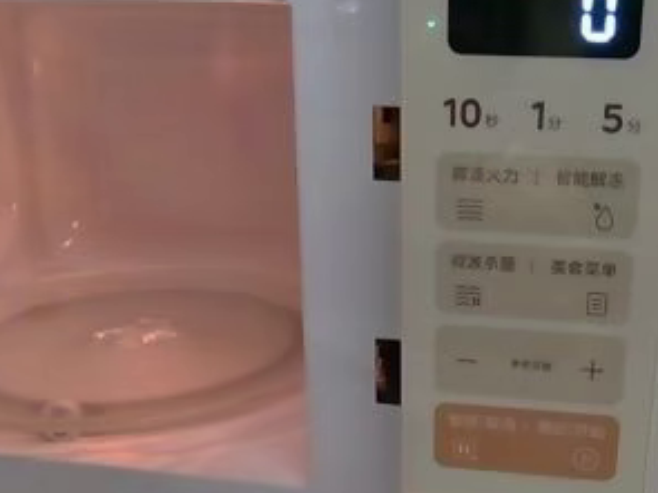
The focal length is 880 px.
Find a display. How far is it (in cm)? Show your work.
Position in the image: (509, 10)
Edges: (448, 8), (640, 12)
Span in the image = sqrt((640 - 448)**2 + (12 - 8)**2) = 192 px
Real span ~ 5.2 cm
Depth = focal length * real span / span in the image = 880 * 5.2 / 192 = 23.8 cm
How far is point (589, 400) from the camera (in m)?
0.272
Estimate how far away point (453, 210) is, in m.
0.258
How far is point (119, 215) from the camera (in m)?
0.590
